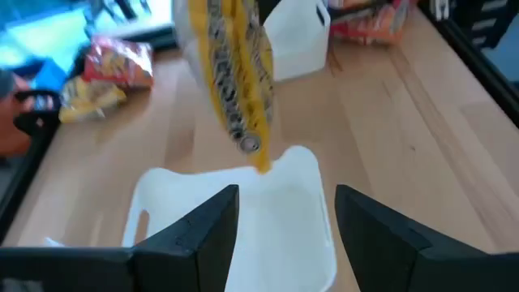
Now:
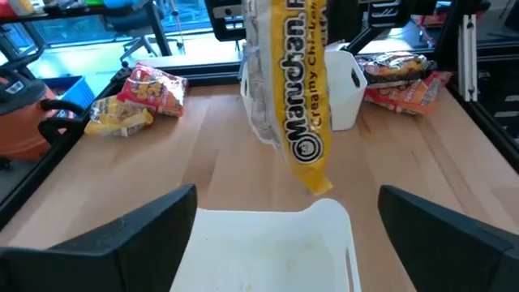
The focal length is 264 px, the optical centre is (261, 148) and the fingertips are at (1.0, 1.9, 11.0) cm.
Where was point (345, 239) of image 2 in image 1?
[316, 182]
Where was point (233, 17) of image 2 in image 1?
out of view
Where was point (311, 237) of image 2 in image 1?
[289, 182]
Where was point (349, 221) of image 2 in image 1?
[317, 167]
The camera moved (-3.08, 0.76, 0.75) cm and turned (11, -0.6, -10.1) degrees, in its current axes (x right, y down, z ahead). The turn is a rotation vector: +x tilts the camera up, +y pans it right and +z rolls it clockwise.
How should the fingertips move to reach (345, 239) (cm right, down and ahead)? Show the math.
Match in image 1: (316, 182)
Lens distortion: small
Without the rotation = (316, 182) rotated by (-11, 0.6, 10.1) degrees = (310, 245)
Disparity in x = 310 − 345 = -35 px
Pixels from centre = 310 − 261 = 49 px
Depth = (focal length × move right − pixels from centre × move ahead) / disparity = (264 × (-3.08) − 49 × 0.75) / (-35) = (-813.12 − 36.75) / (-35) = -849.87 / (-35) = 24.3 cm
Right of the camera = (x − centre x) × depth / focal length = (345 − 261) × 24.3 / 264 = 7.7 cm
Down from the camera = (y − centre y) × depth / focal length = (239 − 148) × 24.3 / 264 = 8.4 cm
Offset = (right, down, depth) − fingertips = (7.7, 8.4, 24.3) − (1.0, 1.9, 11.0) = (6.7, 6.5, 13.3) cm
Between the fingers? no
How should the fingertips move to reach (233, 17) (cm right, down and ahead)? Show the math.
Match in image 1: out of view, so can't triangulate
Depth ≈ 26.4 cm
Right of the camera ≈ -2.9 cm
Down from the camera ≈ -13.3 cm
Offset = (right, down, depth) − fingertips = (-2.9, -13.3, 26.4) − (1.0, 1.9, 11.0) = (-3.9, -15.2, 15.4) cm
Between the fingers? no
